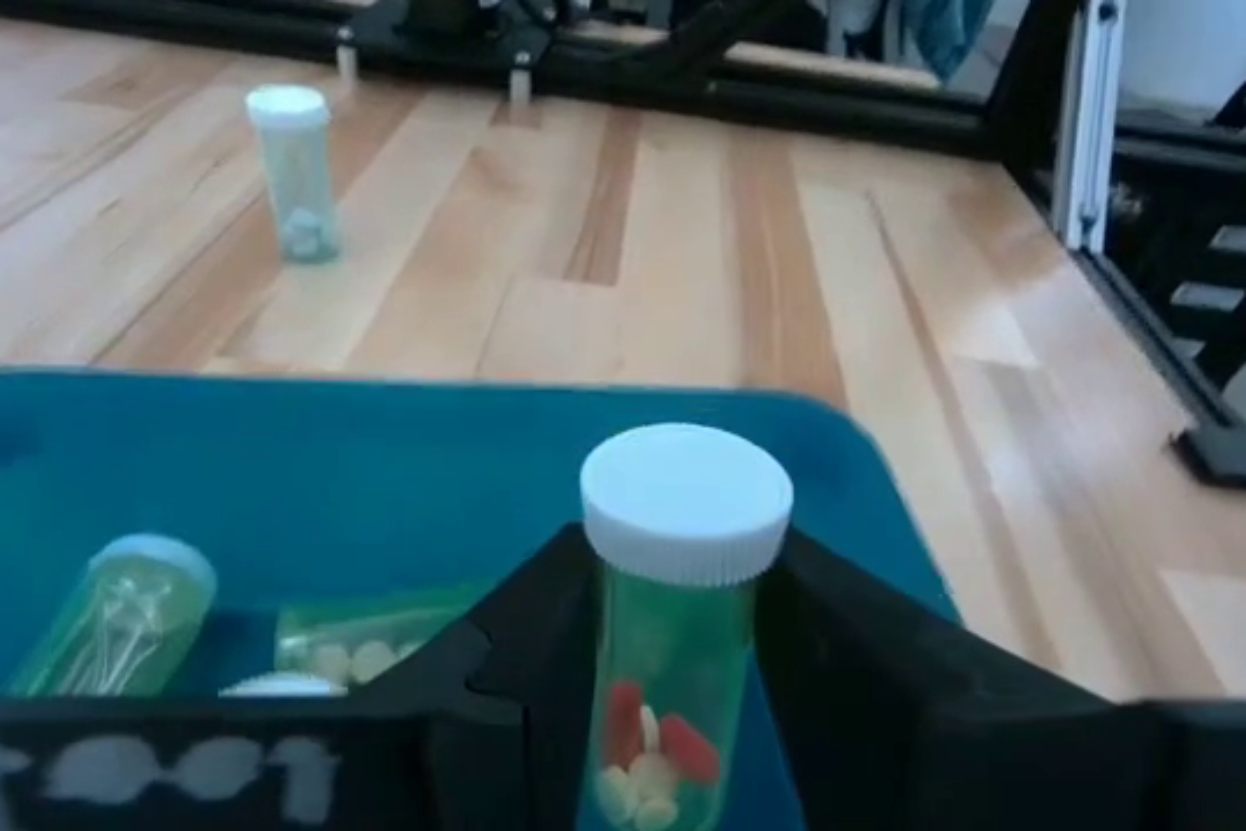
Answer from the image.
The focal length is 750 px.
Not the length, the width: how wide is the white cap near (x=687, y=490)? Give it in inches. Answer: 1 inch
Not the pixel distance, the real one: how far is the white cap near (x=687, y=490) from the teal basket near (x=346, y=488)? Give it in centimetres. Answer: 10 centimetres
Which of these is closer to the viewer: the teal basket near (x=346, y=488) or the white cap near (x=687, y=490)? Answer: The white cap
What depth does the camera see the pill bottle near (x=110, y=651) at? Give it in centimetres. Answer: 15 centimetres
